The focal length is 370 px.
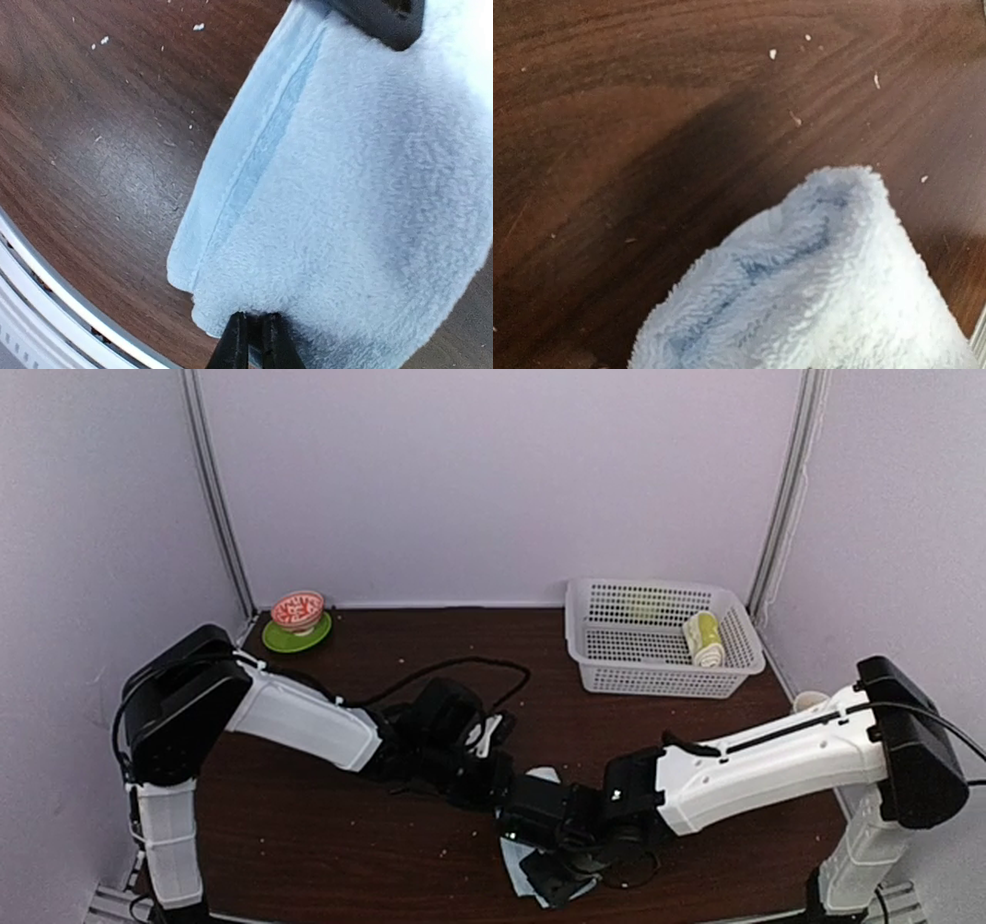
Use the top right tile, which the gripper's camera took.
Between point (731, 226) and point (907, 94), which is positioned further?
point (907, 94)

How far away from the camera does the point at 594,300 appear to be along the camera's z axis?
0.086m

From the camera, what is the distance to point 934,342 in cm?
9.1

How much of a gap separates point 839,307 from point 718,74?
7.5 cm

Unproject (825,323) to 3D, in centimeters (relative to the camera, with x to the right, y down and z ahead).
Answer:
(1.7, 2.9, 7.1)

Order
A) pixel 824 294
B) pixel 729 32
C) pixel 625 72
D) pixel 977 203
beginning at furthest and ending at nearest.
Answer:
1. pixel 977 203
2. pixel 729 32
3. pixel 625 72
4. pixel 824 294

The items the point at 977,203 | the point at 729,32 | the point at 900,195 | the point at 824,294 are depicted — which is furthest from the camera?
the point at 977,203

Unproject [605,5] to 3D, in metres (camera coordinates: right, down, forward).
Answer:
(-0.037, -0.048, 0.087)

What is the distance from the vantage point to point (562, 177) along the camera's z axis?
0.269 feet

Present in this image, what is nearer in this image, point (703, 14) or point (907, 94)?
point (703, 14)

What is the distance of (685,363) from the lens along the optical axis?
0.236 ft

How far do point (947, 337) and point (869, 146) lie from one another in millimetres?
91

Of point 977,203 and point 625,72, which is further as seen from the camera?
point 977,203

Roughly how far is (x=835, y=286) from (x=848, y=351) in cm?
2.2

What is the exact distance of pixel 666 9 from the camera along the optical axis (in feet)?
0.321

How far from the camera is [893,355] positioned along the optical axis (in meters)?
0.085

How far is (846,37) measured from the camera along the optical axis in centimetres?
14.9

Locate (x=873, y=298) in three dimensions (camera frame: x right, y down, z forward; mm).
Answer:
(31, 27, 80)

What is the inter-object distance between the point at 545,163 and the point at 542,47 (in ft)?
0.093

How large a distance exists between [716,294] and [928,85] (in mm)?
190

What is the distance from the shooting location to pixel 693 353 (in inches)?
2.86

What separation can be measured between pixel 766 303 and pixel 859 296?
0.022 m

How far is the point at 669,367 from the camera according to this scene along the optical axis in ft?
0.233
